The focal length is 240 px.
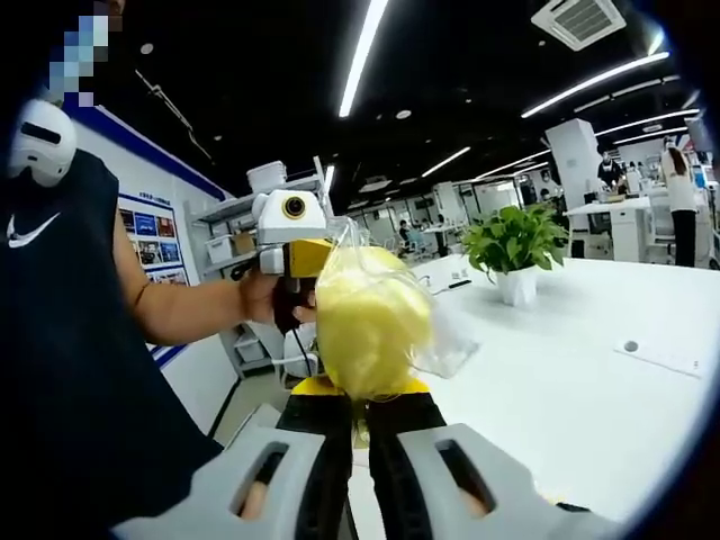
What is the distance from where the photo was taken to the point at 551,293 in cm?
61.6

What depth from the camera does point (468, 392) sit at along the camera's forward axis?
15.40 inches

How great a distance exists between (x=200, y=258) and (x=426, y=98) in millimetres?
3432

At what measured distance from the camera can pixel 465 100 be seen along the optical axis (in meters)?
2.65

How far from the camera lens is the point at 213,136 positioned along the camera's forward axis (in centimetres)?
215.6

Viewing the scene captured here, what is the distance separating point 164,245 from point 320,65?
2.17 m

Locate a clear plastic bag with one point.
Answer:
[371,315]

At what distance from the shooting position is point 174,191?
175.8 centimetres

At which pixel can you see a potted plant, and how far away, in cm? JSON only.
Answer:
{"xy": [514, 242], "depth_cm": 56.3}

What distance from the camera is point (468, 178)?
511.9cm

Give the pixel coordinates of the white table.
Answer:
(585, 371)

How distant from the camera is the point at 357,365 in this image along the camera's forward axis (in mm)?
83

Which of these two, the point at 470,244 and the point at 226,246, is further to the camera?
the point at 226,246

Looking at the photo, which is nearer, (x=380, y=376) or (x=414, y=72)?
(x=380, y=376)

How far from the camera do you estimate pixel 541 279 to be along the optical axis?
0.75m

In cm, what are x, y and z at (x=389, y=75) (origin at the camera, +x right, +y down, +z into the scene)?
(31.4, -211.9, 201.0)

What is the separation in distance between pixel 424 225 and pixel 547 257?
5.07 metres

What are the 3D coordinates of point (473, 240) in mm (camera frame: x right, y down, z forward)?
(363, -83, 711)

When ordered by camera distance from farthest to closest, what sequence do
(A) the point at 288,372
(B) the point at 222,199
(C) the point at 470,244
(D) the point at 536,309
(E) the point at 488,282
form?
(B) the point at 222,199
(A) the point at 288,372
(E) the point at 488,282
(C) the point at 470,244
(D) the point at 536,309

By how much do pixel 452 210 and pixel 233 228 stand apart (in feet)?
15.08
